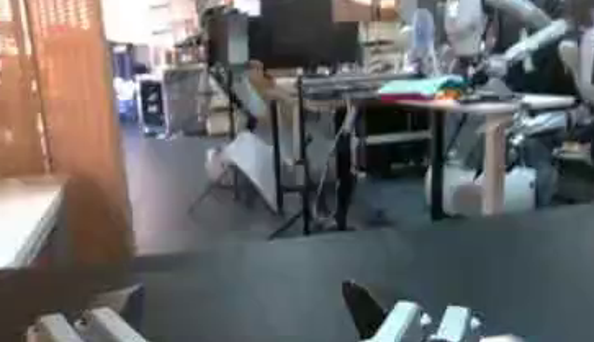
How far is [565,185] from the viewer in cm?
345.3

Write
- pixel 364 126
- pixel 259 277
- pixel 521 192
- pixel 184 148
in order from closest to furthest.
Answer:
1. pixel 259 277
2. pixel 521 192
3. pixel 364 126
4. pixel 184 148

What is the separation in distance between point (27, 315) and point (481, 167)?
3.062 metres

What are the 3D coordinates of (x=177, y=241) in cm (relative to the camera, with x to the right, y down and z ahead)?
(-69.5, 40.6, 306.8)

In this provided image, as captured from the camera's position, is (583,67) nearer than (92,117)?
No

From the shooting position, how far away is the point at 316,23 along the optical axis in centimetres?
237.5

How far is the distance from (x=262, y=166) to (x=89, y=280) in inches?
118.43

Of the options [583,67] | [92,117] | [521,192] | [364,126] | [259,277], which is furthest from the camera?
[364,126]

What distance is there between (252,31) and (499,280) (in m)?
2.848

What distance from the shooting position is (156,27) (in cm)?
670.4

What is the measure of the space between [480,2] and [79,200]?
2.617 meters

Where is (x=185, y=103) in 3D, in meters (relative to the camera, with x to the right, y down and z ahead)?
(-1.405, -0.841, 6.650)

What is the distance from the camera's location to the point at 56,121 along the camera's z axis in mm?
1178

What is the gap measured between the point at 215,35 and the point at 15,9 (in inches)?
82.08

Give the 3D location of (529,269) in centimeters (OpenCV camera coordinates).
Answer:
(24.0, 10.3, 60.7)

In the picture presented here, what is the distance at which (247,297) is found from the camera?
0.559 meters

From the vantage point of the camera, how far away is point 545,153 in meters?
3.623

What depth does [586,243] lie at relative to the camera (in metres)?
0.674

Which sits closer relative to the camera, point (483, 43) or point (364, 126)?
point (483, 43)

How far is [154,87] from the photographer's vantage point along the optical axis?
22.295ft

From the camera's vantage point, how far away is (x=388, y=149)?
4.466m

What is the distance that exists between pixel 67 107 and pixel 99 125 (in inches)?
4.93

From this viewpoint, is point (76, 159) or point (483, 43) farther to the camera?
point (483, 43)
